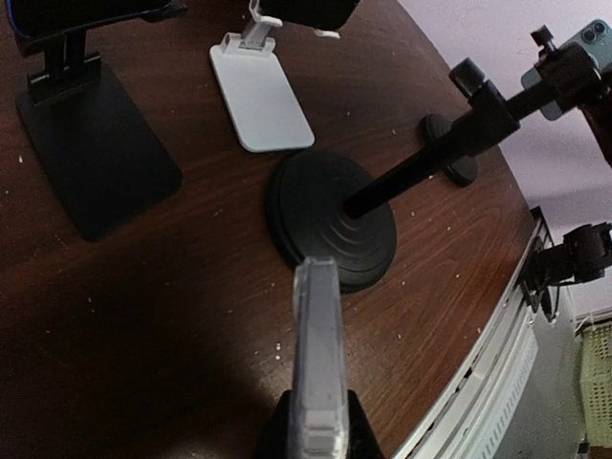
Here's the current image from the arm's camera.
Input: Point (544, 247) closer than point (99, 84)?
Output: no
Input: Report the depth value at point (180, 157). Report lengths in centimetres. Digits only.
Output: 19.0
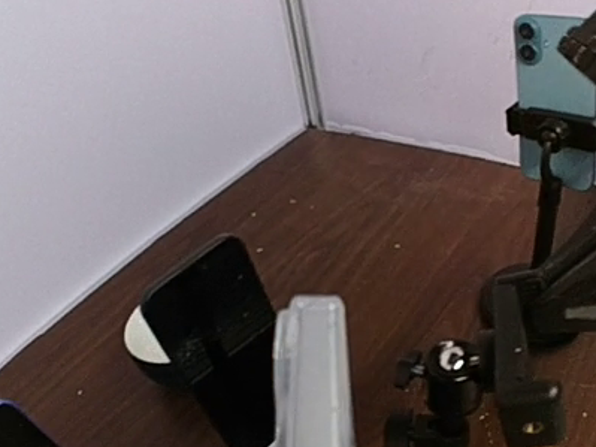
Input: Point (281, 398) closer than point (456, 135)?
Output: yes
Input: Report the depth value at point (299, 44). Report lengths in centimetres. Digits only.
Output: 89.0
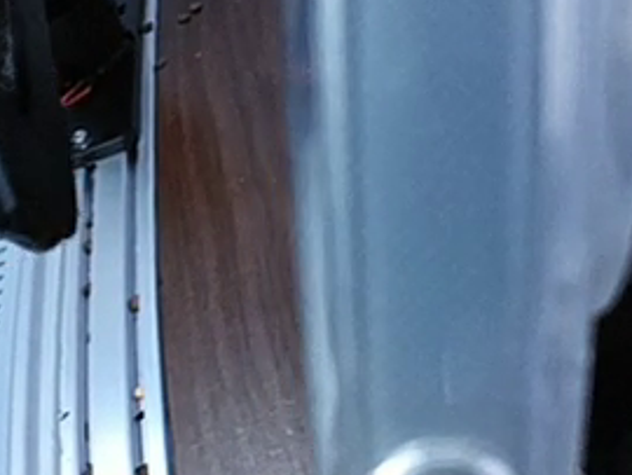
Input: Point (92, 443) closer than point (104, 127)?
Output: yes
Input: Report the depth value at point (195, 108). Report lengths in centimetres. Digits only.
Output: 49.4
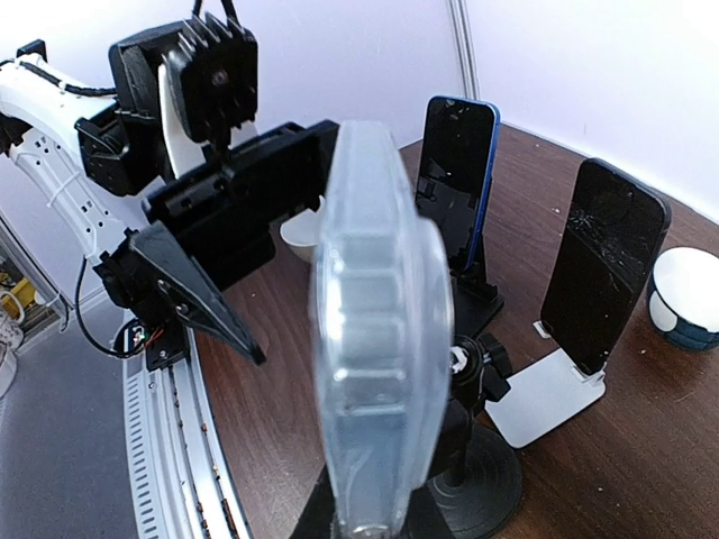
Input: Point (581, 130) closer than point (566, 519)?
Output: no
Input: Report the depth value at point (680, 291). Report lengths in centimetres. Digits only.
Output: 31.8
